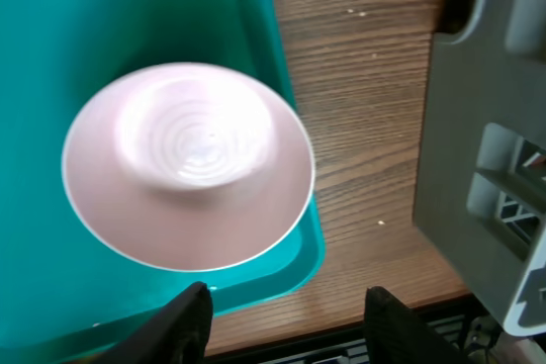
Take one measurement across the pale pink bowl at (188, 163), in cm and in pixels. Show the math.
Physical span ≈ 11.5 cm
Opposite edges: (63, 167), (313, 167)
Span in pixels = 313 - 63 = 250 px
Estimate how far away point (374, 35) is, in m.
0.19
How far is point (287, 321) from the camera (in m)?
0.32
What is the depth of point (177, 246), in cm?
19.7
